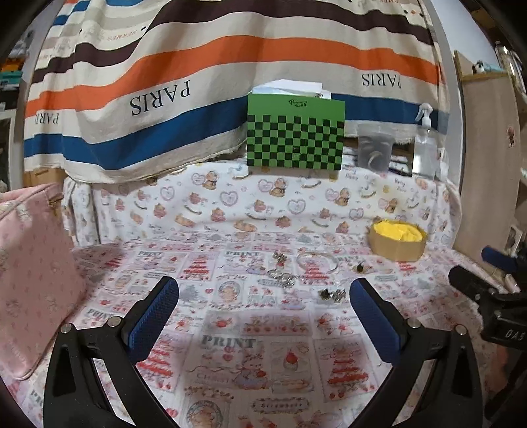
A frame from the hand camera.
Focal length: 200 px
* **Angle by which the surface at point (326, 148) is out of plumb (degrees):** 3
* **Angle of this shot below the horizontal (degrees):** 20
